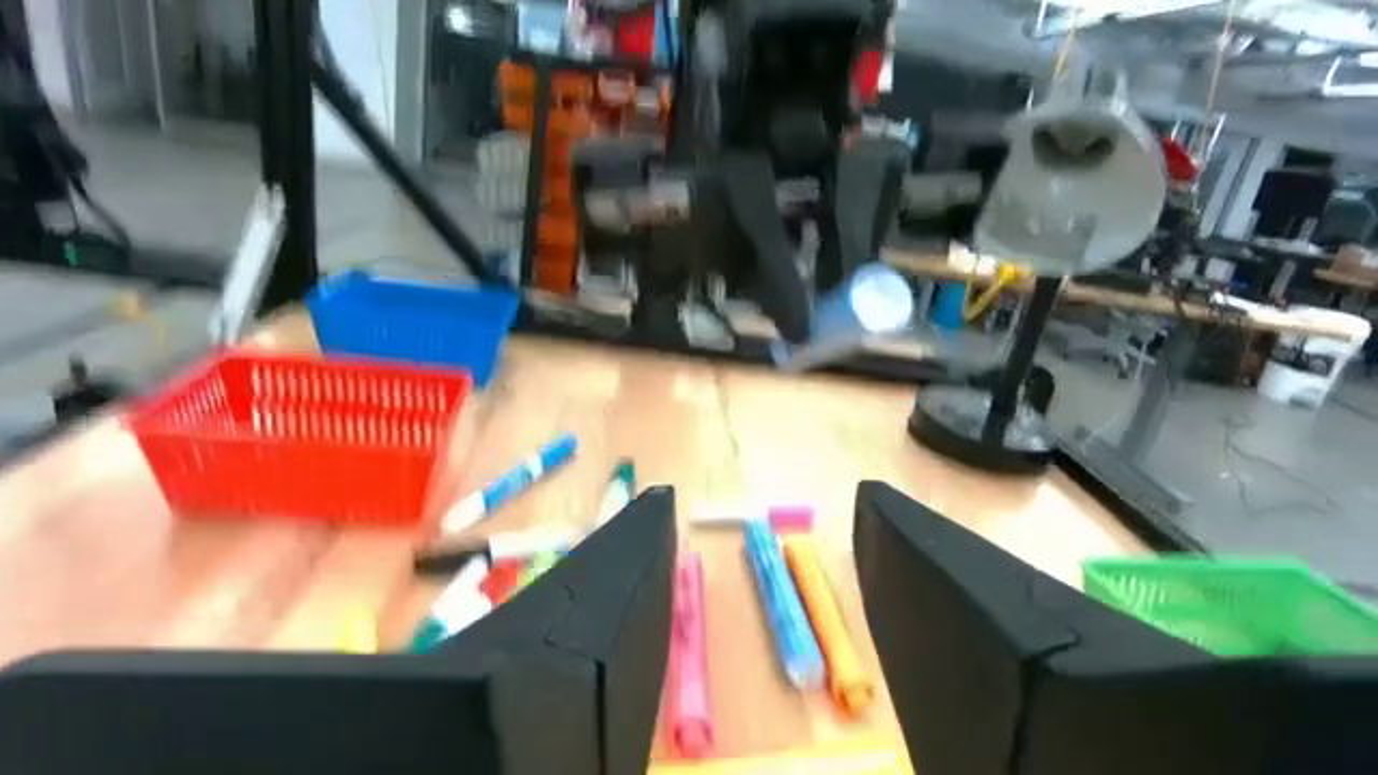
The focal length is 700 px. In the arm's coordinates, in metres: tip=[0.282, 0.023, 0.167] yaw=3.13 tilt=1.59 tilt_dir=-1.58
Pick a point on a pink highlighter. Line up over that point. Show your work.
Pink highlighter: pixel (692, 713)
Spot straight below the gripper: below the picture
Offset right in the picture ≈ 0.014 m
Offset up in the picture ≈ 0.125 m
Picture right, in the arm's axes = (cos(yaw), sin(yaw)) = (cos(3.13), sin(3.13)) = (-1.000, 0.012)
Picture up, in the arm's axes = (-sin(yaw), cos(yaw)) = (-0.012, -1.000)
Move = offset right × picture right + offset up × picture up = 0.014 × (-1.000, 0.012) + 0.125 × (-0.012, -1.000) = (-0.015, -0.125) m
New position = tip + move = (0.282, 0.023) + (-0.015, -0.125) = (0.267, -0.102) m
Distance to move = √((-0.015)² + (-0.125)²) = 0.126 m
Lined up before moving (within 0.02 m)? 0.126 ≥ 0.02, so no
